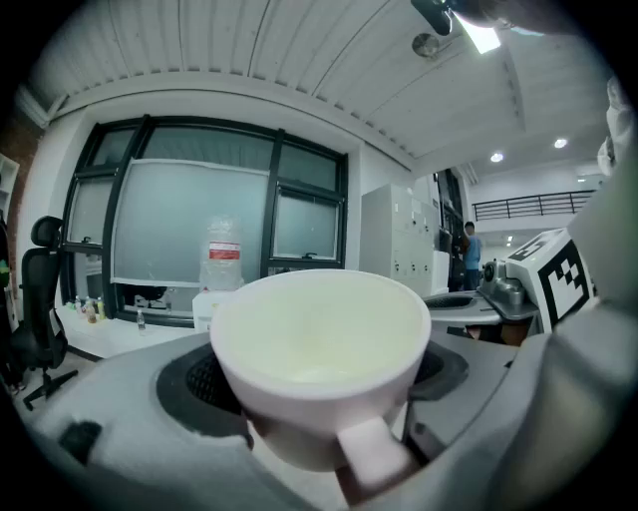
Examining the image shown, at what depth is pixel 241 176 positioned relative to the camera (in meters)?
1.29

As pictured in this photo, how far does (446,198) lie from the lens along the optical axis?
3.24 metres

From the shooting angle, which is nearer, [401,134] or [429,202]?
[401,134]

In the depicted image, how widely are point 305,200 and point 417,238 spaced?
123.1cm

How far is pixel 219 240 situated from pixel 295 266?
84.2cm

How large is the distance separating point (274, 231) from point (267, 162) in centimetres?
79.4

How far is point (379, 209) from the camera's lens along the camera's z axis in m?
1.31

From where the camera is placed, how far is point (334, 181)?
6.073 feet

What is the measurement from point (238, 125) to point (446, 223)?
459.7 cm

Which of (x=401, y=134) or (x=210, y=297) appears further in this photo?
(x=401, y=134)

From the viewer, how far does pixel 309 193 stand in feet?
5.04

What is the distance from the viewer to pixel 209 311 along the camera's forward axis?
2.295 ft

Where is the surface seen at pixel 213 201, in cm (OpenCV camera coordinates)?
(-98.6, -50.6, 118.9)

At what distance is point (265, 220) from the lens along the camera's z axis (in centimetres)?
134.8

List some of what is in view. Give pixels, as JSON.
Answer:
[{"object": "white cup", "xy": [320, 339]}]

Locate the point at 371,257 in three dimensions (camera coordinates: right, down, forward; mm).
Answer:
(485, 25, 1371)

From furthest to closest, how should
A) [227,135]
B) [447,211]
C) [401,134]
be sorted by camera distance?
[447,211] > [401,134] > [227,135]

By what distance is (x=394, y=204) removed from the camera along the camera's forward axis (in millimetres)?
1196
